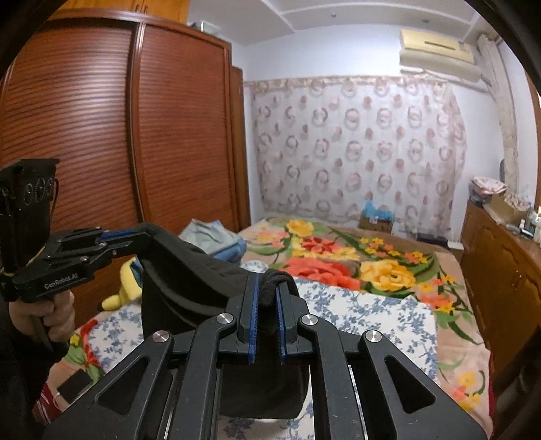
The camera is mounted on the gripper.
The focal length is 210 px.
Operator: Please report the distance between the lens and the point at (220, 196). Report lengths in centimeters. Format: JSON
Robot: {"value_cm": 136}
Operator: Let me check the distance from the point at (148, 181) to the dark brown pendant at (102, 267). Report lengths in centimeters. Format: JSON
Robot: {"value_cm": null}
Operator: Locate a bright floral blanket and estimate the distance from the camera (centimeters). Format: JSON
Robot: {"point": [338, 257], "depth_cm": 112}
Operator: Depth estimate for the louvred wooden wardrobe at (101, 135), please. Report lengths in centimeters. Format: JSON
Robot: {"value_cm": 64}
